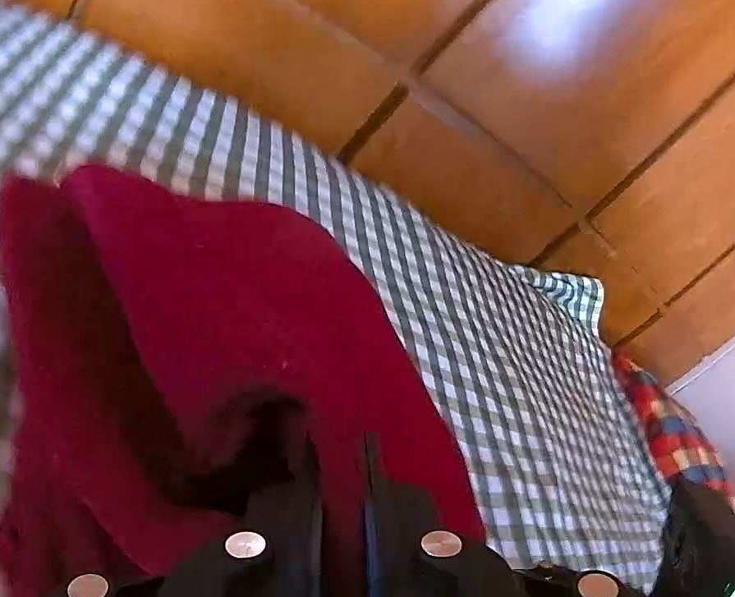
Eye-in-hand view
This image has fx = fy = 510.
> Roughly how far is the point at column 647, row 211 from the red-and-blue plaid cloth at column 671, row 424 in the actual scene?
~36.9 cm
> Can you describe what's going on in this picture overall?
A black gripper is reaching towards a rumpled piece of plain fabric lying on a checked cloth. Beyond the cloth there are orange-brown tiles with dark lines between them, and a multicoloured plaid fabric sits off to the right.
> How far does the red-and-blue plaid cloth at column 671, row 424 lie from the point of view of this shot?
~72.2 cm
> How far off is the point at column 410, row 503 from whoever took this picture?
~9.1 cm
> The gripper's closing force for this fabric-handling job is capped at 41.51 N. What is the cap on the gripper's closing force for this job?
41.51 N
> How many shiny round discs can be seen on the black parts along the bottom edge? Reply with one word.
Four
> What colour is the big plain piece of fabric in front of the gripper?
It is a deep crimson red.
